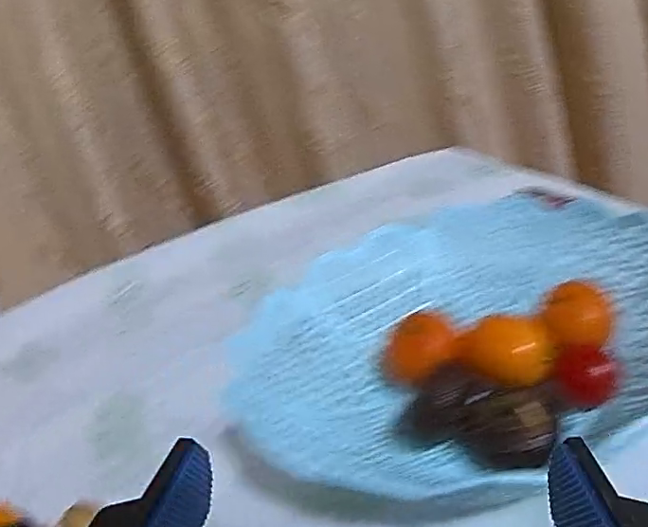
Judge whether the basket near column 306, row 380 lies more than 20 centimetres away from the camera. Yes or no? yes
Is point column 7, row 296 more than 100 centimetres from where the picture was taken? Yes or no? no
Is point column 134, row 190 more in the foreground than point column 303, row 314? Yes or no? no
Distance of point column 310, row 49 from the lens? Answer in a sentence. The estimated depth of point column 310, row 49 from the camera is 71.6 centimetres.
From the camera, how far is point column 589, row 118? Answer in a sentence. Judging by eye, point column 589, row 118 is 88.1 centimetres from the camera.
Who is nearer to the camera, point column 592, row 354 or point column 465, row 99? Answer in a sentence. Comparing point column 592, row 354 with point column 465, row 99, the nearer to the camera is point column 592, row 354.
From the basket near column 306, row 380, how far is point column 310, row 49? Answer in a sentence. A straight line from the basket near column 306, row 380 to point column 310, row 49 would be 54.8 centimetres long.
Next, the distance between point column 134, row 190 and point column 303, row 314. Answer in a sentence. Point column 303, row 314 lies at a distance from point column 134, row 190 of about 58.0 centimetres.
